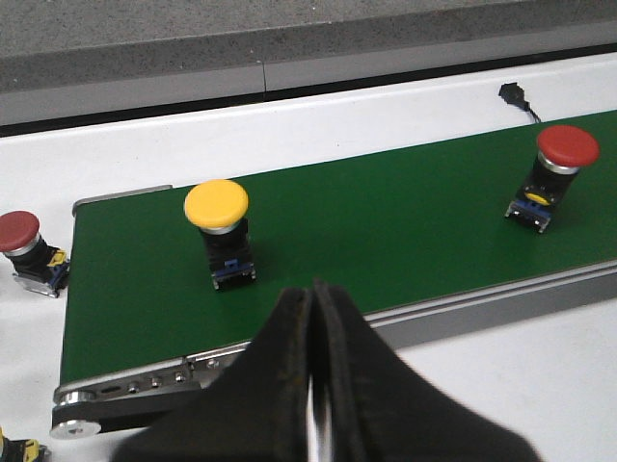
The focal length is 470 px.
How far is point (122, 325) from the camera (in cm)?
31.4
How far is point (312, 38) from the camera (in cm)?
51.5
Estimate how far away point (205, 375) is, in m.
0.31
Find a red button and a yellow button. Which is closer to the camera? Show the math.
Red button: at (566, 144), depth ≈ 31.3 cm
Yellow button: at (217, 202), depth ≈ 27.4 cm
Comparison: 27.4 < 31.3
Answer: yellow button
